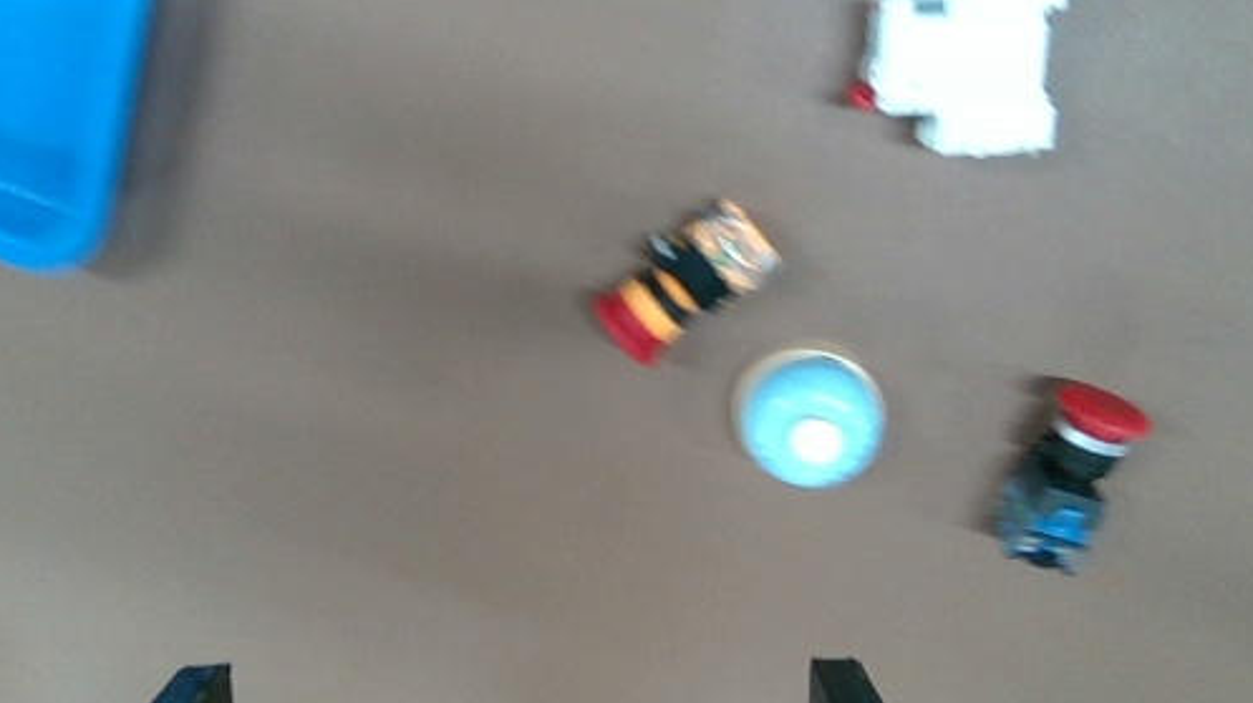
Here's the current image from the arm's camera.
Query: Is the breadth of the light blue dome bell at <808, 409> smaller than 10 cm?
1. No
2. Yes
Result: 2
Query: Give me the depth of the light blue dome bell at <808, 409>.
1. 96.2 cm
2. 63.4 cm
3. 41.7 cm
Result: 3
